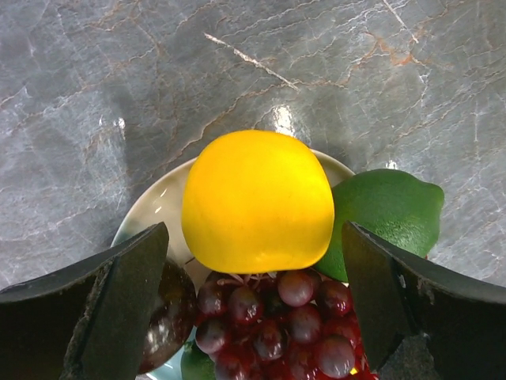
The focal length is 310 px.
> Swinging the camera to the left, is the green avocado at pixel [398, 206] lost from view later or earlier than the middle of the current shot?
earlier
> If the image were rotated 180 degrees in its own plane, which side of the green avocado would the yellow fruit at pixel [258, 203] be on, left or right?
right
